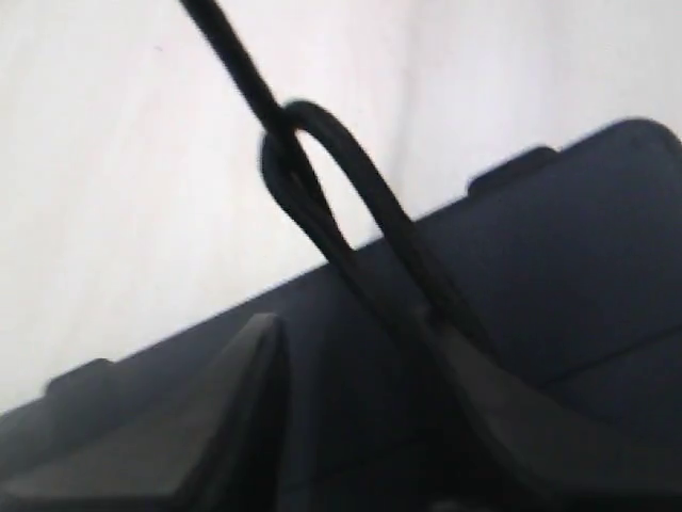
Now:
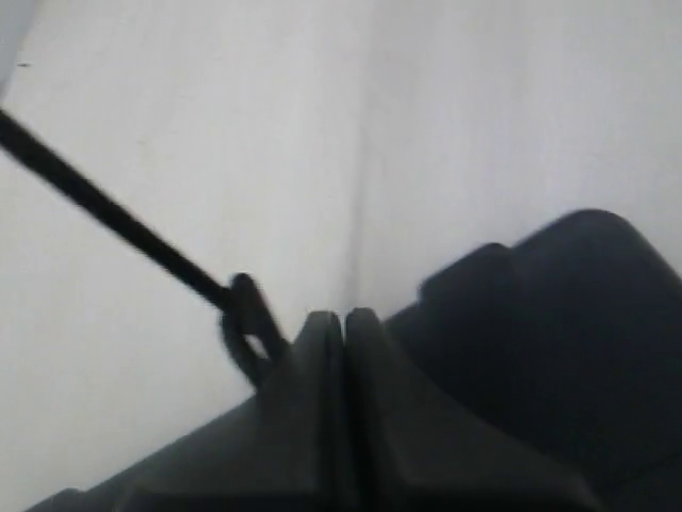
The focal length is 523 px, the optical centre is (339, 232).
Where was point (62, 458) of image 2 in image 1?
[78, 350]
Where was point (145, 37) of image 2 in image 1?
out of view
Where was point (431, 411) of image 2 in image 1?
on the gripper
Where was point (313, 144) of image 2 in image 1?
[345, 70]
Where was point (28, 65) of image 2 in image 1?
out of view
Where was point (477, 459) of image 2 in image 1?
on the gripper
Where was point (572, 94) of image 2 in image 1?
[603, 42]
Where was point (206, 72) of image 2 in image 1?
out of view
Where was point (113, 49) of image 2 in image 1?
out of view
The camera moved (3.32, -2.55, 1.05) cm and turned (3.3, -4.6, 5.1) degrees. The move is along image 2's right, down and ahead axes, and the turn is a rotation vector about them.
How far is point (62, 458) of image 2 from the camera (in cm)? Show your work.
In image 1: (78, 350)
Lens distortion: small
Corrected for the turn = (78, 350) rotated by (-3.3, 4.6, -5.1) degrees = (137, 398)
Shift in x = 137 - 62 = 75 px
Pixels from centre = 137 - 339 = -202 px
Depth = (focal length × move right - pixels from centre × move ahead) / shift = (523 × 3.32 - (-202) × 1.05) / 75 = (1736.36 - (-212.1)) / 75 = 1948.46 / 75 = 26.0 cm
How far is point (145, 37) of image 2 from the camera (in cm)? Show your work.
In image 1: out of view, so can't triangulate
Depth ≈ 39.5 cm
